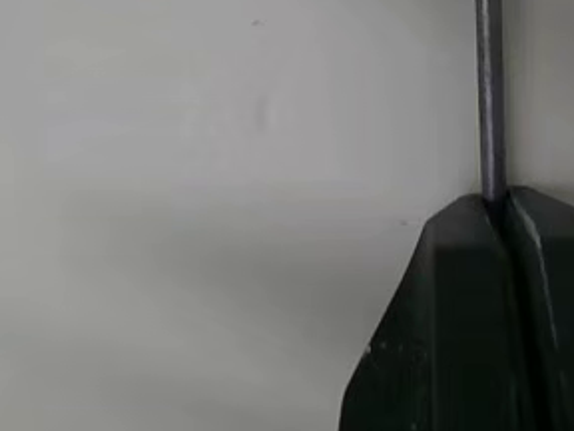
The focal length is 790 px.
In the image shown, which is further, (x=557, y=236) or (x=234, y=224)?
(x=234, y=224)

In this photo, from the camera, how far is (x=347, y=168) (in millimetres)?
103

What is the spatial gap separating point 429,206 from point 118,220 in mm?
42

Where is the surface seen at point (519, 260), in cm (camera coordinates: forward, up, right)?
(7.7, -0.5, 2.3)

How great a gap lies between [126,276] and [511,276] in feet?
0.188

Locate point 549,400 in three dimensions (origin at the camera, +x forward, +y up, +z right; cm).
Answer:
(6.3, -1.5, 2.2)

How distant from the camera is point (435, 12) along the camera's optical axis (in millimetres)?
97

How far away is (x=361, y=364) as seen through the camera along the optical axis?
7.2 cm

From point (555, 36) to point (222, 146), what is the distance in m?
0.046

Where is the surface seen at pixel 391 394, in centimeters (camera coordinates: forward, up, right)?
(6.6, -1.5, 0.9)

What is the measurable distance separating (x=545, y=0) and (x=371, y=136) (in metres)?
0.028

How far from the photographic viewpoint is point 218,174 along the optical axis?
0.351ft

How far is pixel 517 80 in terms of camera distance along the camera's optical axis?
0.095m

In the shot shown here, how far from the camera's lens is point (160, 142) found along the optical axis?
10.8 centimetres

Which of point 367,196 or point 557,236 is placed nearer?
point 557,236

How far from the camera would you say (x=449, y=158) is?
0.100 m

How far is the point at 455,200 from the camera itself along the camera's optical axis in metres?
0.095

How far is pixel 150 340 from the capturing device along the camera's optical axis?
0.369 ft
